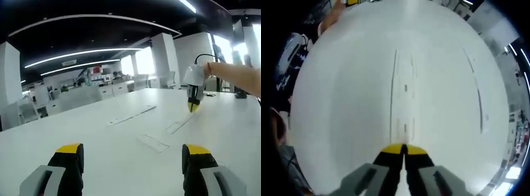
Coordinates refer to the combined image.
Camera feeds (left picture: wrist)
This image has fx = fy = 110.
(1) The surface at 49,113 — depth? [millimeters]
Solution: 1736 millimeters, roughly.
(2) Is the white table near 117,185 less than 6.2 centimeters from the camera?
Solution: No.
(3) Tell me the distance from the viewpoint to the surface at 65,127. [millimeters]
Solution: Roughly 483 millimeters from the viewpoint.
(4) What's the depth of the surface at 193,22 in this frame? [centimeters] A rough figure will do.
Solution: Its depth is about 270 centimeters.
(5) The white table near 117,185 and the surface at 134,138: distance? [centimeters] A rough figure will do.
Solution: It's about 18 centimeters.
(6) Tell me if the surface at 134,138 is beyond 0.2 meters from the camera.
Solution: Yes.
